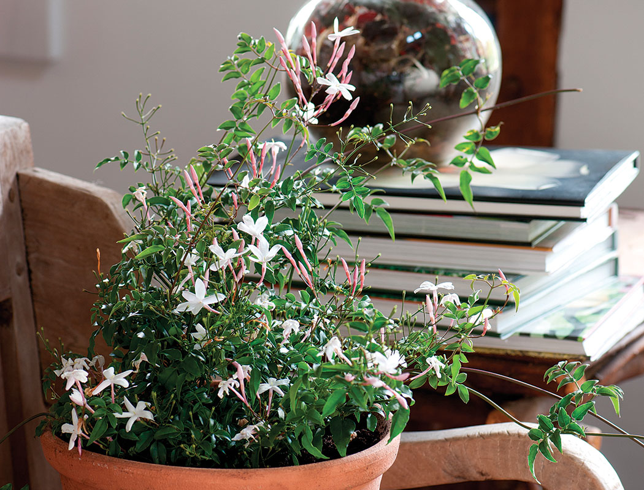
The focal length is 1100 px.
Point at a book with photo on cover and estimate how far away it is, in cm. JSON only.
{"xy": [518, 185], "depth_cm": 101.7}
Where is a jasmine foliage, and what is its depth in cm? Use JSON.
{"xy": [257, 291], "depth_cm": 76.4}
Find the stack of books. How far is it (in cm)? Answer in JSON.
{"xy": [514, 240], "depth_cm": 98.1}
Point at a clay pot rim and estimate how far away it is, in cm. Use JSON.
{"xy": [154, 467], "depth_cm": 68.8}
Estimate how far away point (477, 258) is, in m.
0.99
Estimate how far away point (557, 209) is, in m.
0.95
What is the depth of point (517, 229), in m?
0.98
